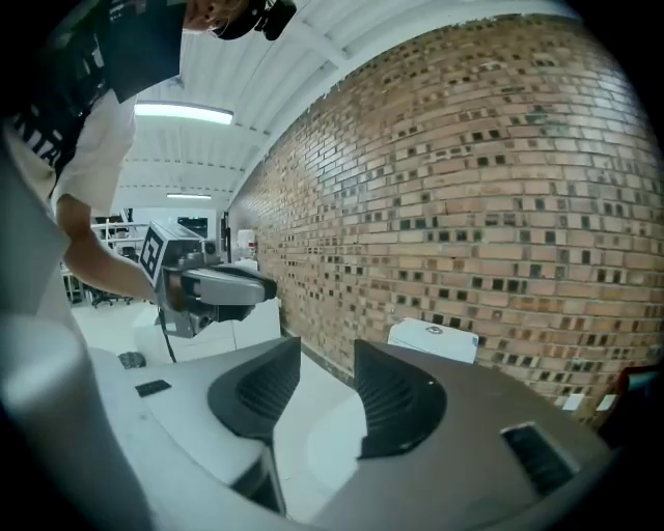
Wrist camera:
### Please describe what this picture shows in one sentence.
A wide-angle view over a pair of black gripper jaws shows a room with a brick wall and a white ceiling, where a person on the left holds a grey device bearing a black-and-white marker.

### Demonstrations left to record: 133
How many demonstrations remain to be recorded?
133 demonstrations

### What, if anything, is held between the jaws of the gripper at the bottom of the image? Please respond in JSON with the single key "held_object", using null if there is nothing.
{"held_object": null}

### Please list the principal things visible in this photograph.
Gripper jaws, person, handheld device, brick wall, white box-like object, ceiling lights

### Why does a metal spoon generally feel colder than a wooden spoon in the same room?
Metal conducts heat away from the hand more rapidly than wood does.

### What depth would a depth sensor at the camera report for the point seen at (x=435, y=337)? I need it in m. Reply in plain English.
The point seen at (x=435, y=337) appears at a camera distance of 0.479 m.

